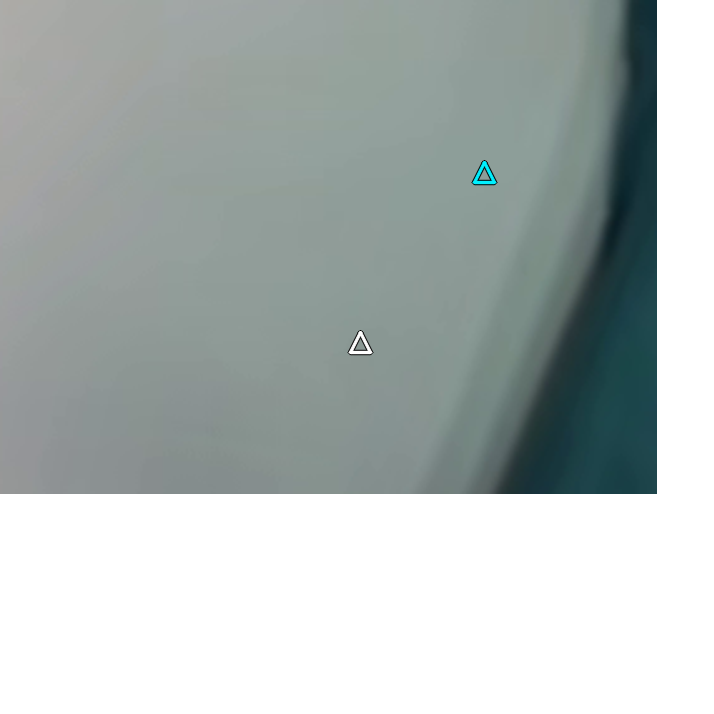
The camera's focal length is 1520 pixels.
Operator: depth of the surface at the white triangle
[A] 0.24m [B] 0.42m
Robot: [A]
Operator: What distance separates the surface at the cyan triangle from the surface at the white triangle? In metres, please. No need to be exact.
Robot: 0.05m
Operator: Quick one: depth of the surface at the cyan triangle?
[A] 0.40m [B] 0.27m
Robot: [B]
